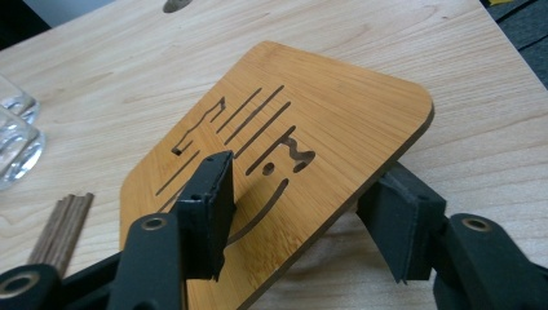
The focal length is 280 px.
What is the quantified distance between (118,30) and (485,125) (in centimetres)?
39.3

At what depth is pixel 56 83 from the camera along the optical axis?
0.33 meters

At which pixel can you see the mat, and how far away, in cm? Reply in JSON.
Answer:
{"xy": [323, 109], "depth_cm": 9.8}

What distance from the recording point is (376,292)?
0.11 m

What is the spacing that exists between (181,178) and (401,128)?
0.347 feet

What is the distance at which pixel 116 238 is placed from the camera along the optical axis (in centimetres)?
17.2

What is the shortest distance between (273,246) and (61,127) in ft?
0.94

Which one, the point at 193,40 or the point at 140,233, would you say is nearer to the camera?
the point at 140,233

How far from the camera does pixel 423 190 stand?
0.07 m

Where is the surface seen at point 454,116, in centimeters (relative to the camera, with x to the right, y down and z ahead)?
(8.8, -1.9, 13.6)

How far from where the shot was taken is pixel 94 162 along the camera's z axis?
222 mm

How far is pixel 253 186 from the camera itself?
0.10 metres

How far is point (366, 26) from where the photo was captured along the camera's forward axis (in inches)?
7.57

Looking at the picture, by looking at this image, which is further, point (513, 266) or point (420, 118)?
point (420, 118)

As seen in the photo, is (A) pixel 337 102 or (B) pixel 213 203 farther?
(A) pixel 337 102

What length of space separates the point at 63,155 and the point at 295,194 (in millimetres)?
247

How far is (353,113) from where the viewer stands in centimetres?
9.0

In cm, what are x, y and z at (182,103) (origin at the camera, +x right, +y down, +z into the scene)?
(-7.1, -4.0, 22.0)
